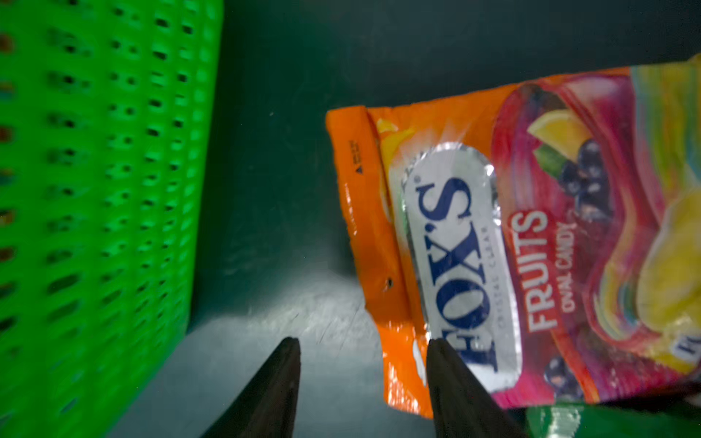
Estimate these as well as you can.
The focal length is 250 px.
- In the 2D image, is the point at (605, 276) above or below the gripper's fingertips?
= above
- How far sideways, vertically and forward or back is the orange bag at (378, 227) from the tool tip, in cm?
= 0.6 to the right, then 4.0 up, then 2.3 forward
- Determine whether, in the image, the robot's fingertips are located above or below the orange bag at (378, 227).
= below
